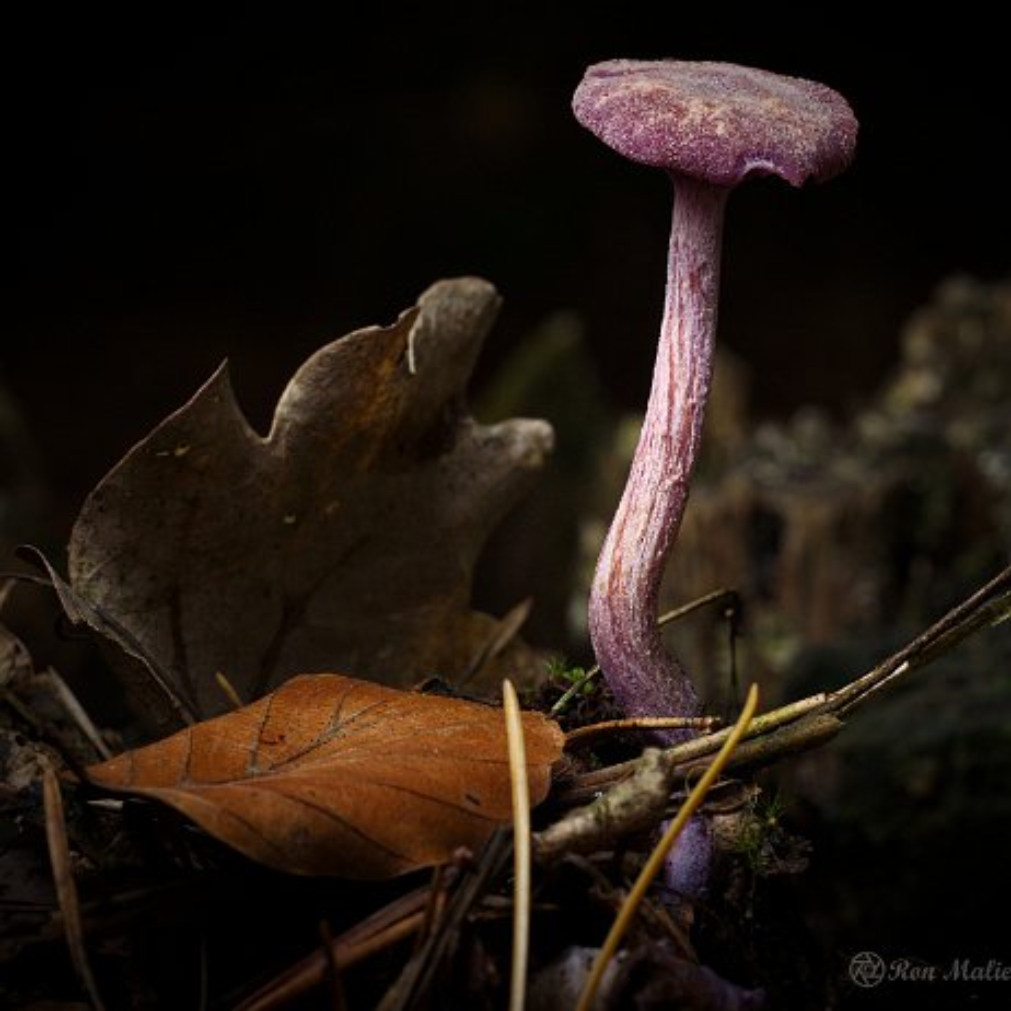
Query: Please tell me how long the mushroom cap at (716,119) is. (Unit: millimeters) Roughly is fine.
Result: Physically, the mushroom cap at (716,119) is about 26 mm in length.
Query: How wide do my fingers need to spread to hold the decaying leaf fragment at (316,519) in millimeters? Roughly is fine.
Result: A gripper closing on the decaying leaf fragment at (316,519) needs an opening of about 51 mm.
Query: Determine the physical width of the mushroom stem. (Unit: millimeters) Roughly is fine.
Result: To fit around the mushroom stem, the fingers should spread 6 mm.
